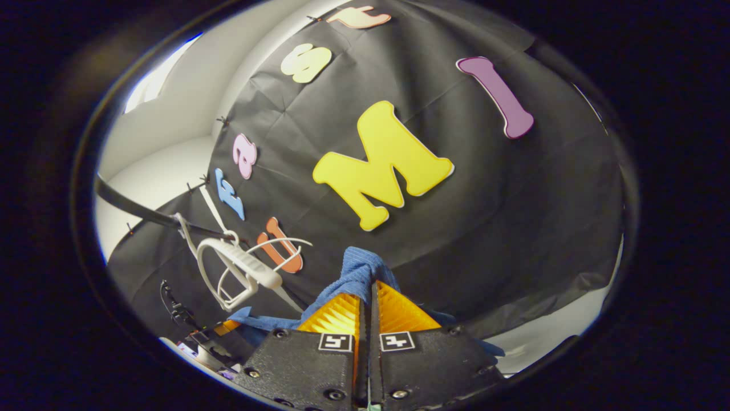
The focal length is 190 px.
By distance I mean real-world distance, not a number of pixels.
Q: What's the spatial distance between the spot at (x=464, y=311) and the spot at (x=370, y=213)? Round it.
A: 24 inches.
Q: Quick one: depth of the spot at (x=486, y=164)? Round it.
A: 15 inches.
Q: The spot at (x=345, y=226) is less than 43 inches from camera, true?
A: Yes.
Q: How far away from the viewer does the spot at (x=370, y=213) sit? Round it.
A: 22 inches.
Q: What distance is the spot at (x=464, y=311) from the camera at? Round it.
A: 22 inches.
Q: 80 inches — is the spot at (x=311, y=283) closer than that to the camera?
A: Yes.
Q: How much distance separates the camera from the spot at (x=248, y=213)? Round it.
A: 33 inches.
Q: Guess how far the spot at (x=327, y=126) is from the lens. Round it.
A: 21 inches.
